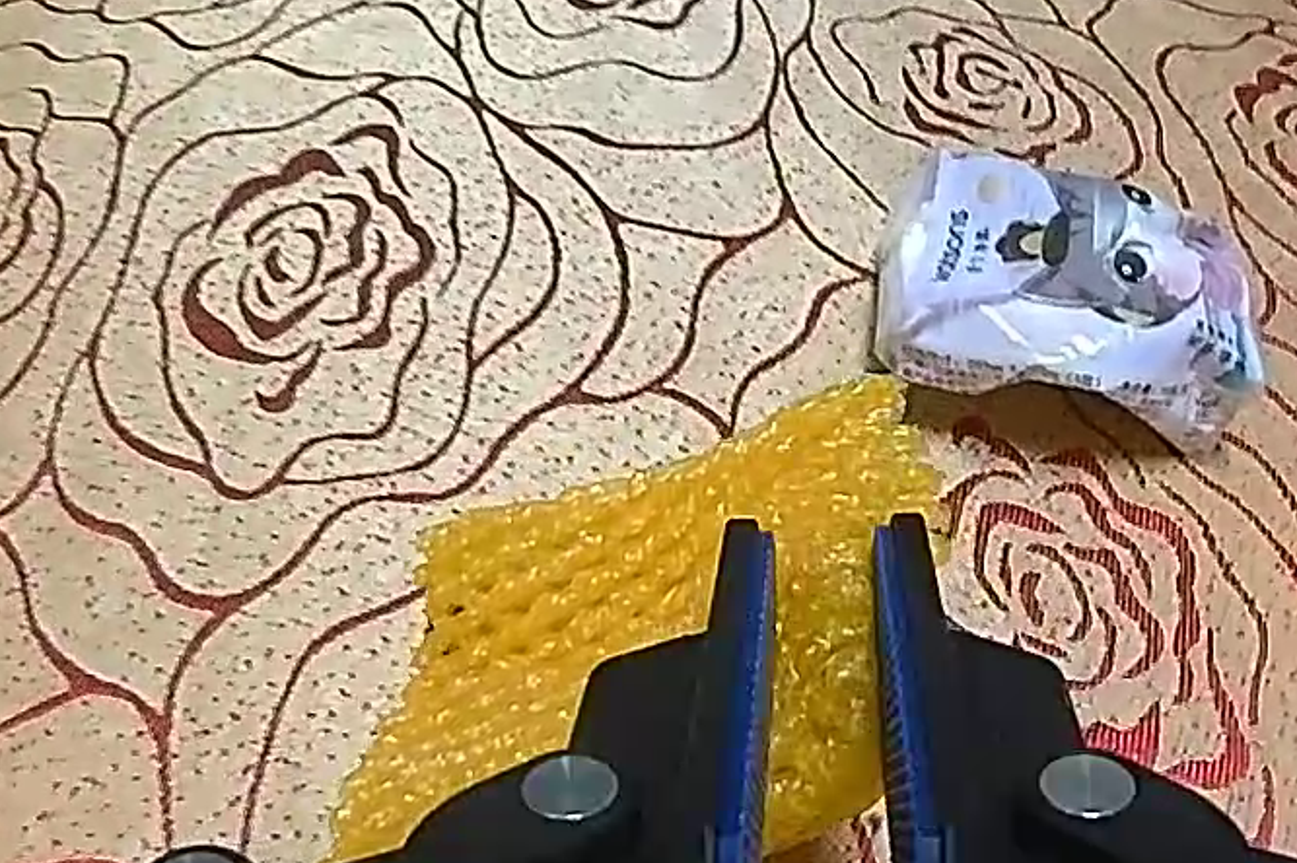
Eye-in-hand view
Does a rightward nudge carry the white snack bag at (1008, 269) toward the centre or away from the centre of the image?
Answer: away from the centre
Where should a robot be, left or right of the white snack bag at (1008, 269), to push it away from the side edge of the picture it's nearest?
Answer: right
